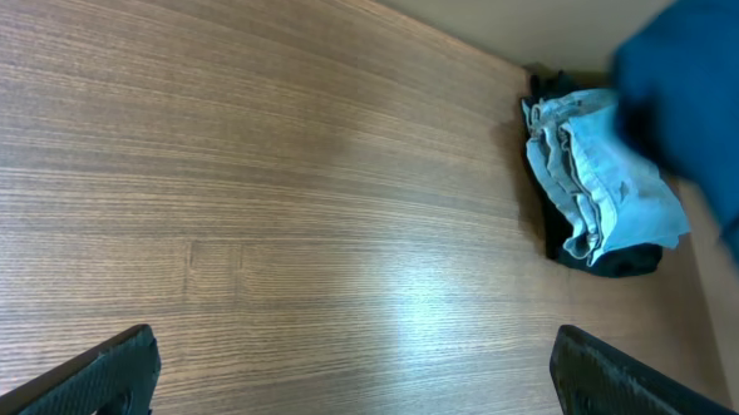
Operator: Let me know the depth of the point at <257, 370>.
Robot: 29.4 centimetres
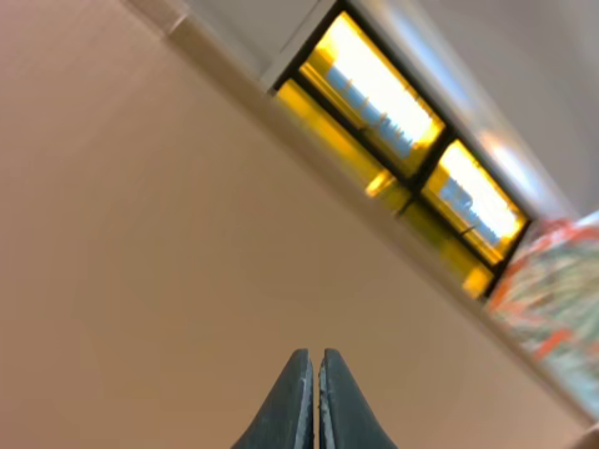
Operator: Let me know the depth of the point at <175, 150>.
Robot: 41.9 centimetres
